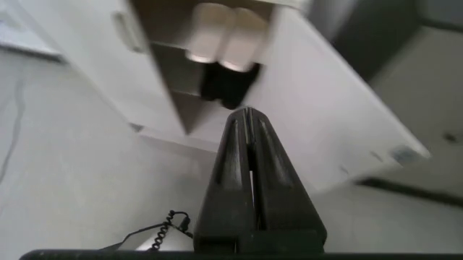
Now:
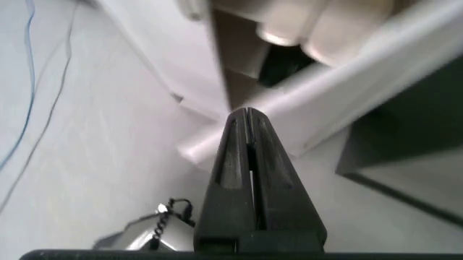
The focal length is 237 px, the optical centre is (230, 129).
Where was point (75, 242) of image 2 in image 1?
out of view
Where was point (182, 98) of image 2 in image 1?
[141, 127]
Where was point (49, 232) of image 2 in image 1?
out of view
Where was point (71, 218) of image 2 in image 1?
out of view
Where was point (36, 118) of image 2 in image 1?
out of view
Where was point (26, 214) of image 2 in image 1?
out of view
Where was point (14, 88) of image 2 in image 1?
out of view
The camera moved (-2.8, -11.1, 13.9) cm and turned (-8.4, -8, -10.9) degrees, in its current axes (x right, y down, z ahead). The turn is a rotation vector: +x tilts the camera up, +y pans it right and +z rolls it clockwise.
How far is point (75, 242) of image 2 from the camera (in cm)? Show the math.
In image 1: out of view, so can't triangulate
Depth ≈ 95.5 cm
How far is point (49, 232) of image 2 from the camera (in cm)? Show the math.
In image 1: out of view, so can't triangulate
Depth ≈ 96.4 cm
